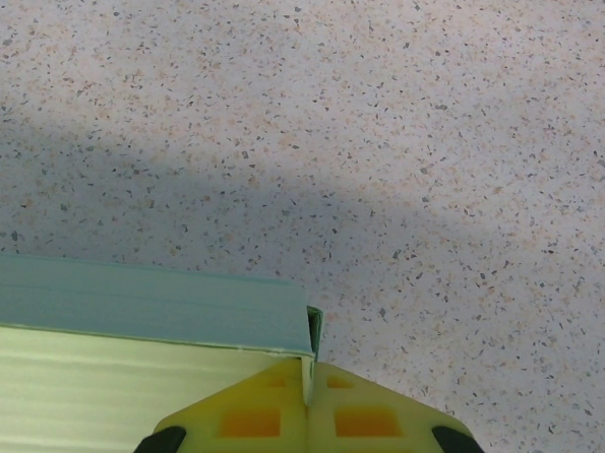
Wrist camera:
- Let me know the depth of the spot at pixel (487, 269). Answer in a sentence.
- From the look of it, the spot at pixel (487, 269) is 212 millimetres from the camera.
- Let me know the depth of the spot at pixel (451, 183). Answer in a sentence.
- From the look of it, the spot at pixel (451, 183) is 226 millimetres from the camera.
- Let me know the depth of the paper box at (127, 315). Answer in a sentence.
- From the look of it, the paper box at (127, 315) is 84 millimetres from the camera.
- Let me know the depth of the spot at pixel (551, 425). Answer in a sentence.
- From the look of it, the spot at pixel (551, 425) is 192 millimetres from the camera.
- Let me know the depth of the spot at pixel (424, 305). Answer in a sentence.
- From the look of it, the spot at pixel (424, 305) is 204 millimetres from the camera.
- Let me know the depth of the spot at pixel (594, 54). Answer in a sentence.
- From the look of it, the spot at pixel (594, 54) is 260 millimetres from the camera.
